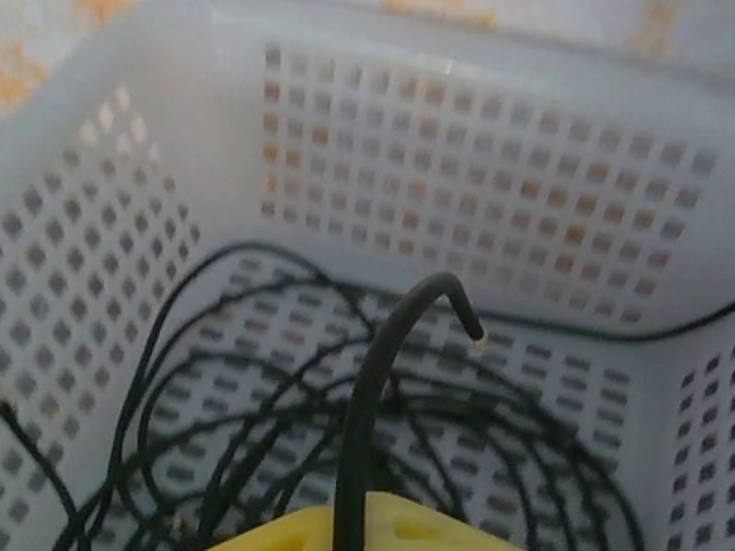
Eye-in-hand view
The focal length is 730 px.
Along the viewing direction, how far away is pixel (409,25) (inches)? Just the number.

10.2

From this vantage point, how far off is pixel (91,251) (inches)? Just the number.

9.6

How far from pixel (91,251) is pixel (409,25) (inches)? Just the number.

5.3

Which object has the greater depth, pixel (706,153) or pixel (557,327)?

pixel (557,327)

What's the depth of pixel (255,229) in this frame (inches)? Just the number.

12.5

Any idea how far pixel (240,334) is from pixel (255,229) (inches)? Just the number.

2.1

